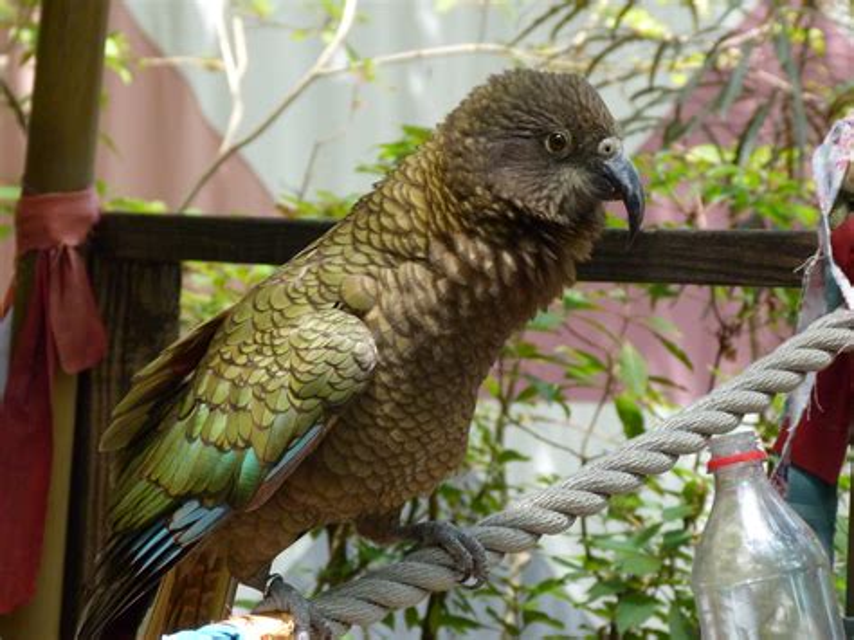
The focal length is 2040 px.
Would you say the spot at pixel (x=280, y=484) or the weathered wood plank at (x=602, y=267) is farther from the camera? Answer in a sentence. Between the weathered wood plank at (x=602, y=267) and the spot at pixel (x=280, y=484), the one that lies farther from the camera is the weathered wood plank at (x=602, y=267).
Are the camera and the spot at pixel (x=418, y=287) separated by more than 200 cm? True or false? False.
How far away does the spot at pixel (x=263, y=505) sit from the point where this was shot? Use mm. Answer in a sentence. Seen from the camera, the spot at pixel (x=263, y=505) lies at a depth of 1236 mm.
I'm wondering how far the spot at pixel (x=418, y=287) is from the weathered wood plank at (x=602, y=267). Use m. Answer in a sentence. The straight-line distance between the weathered wood plank at (x=602, y=267) and the spot at pixel (x=418, y=287) is 0.220 m.
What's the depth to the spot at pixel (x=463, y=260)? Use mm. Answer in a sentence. The spot at pixel (x=463, y=260) sits 1208 mm from the camera.
